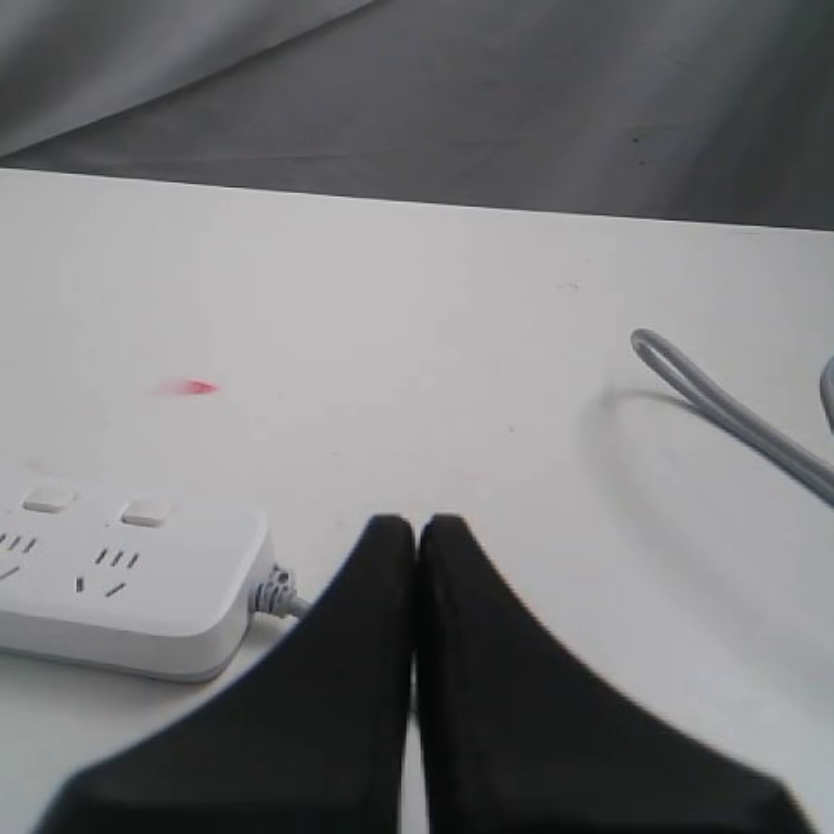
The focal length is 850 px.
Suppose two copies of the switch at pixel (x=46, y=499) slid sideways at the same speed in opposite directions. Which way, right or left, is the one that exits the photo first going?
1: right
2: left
2: left
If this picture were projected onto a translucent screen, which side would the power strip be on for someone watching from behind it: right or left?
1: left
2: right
2: right
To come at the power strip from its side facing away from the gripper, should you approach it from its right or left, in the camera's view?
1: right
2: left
2: left
